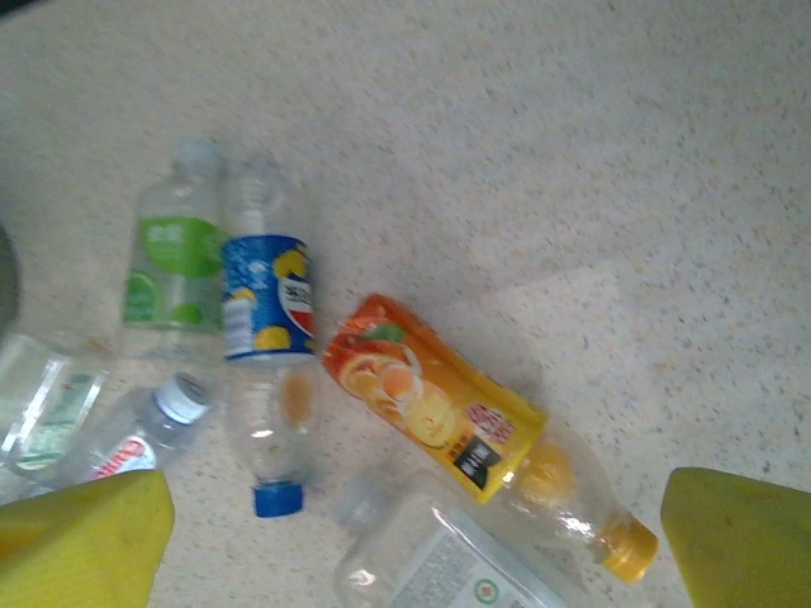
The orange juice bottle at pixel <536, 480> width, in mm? I'd estimate 56 mm.
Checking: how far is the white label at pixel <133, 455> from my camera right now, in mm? Roughly 310 mm from the viewpoint.
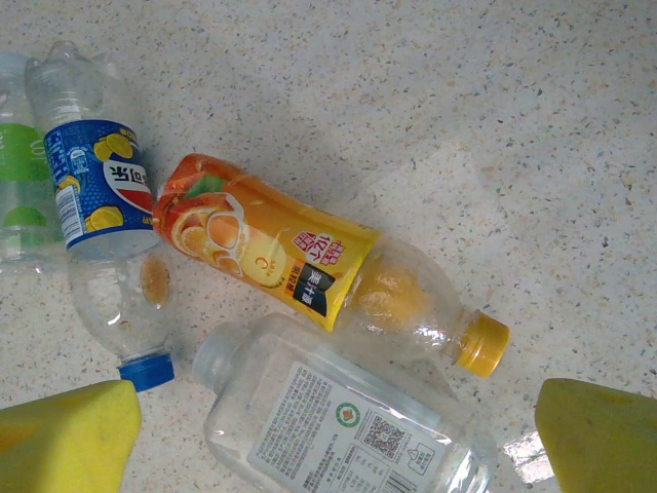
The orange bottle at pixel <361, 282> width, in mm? I'd estimate 55 mm.
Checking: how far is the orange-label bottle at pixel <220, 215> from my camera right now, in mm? Roughly 217 mm from the viewpoint.
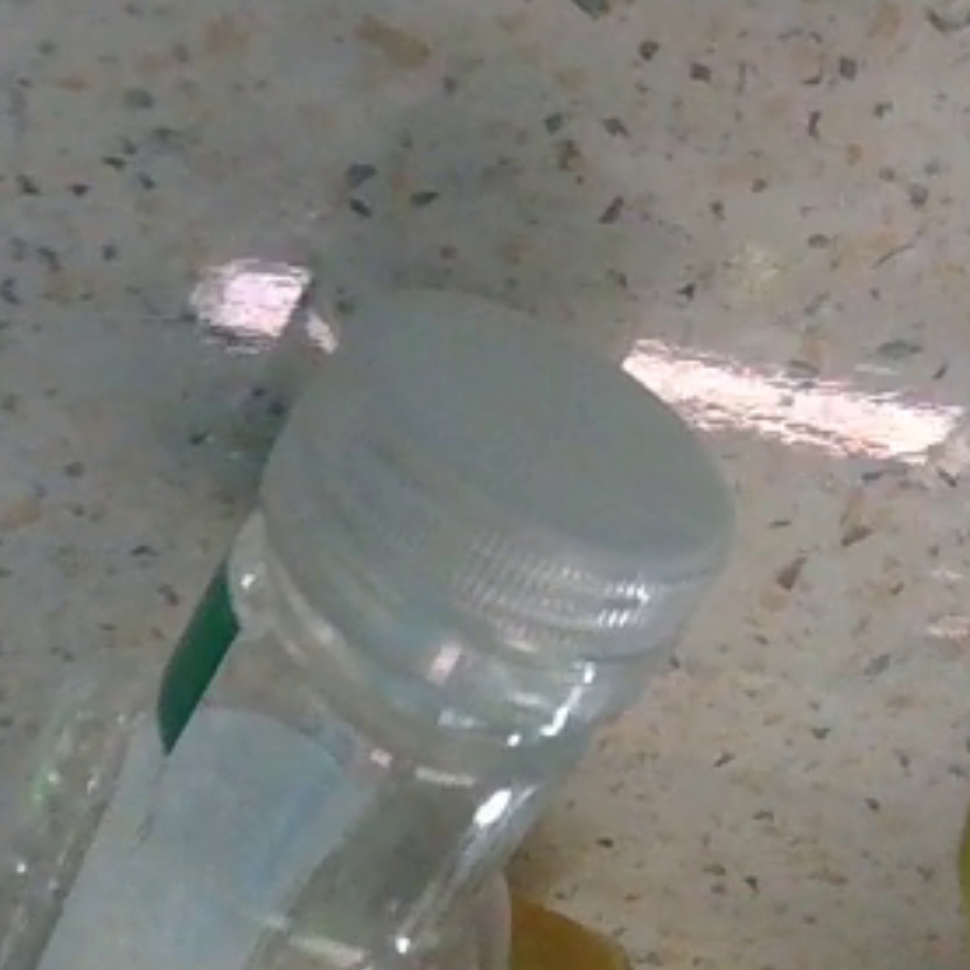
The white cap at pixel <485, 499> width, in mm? I'd estimate 39 mm.
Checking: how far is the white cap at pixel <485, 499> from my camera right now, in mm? Roughly 115 mm from the viewpoint.
